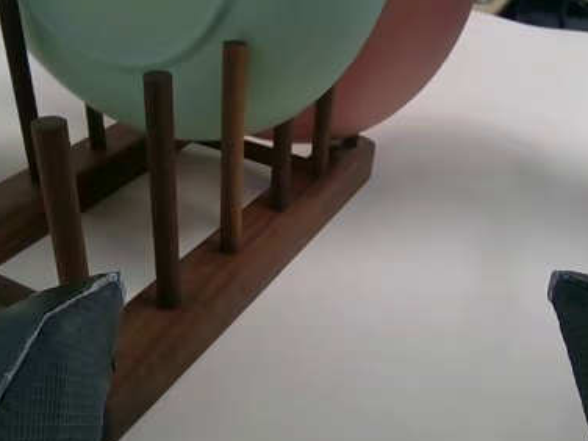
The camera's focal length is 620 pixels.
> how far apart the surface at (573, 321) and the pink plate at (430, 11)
7.0 inches.
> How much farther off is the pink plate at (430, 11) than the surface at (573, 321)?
5.9 inches.
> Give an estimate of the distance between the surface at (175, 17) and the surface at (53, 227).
3.5 inches.
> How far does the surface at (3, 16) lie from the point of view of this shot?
9.0 inches.
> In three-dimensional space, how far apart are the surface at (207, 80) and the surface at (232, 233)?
2.1 inches.
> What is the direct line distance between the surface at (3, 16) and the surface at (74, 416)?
7.8 inches.
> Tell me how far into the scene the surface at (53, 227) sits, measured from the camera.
5.8 inches.
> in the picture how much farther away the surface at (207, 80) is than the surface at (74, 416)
5.2 inches.
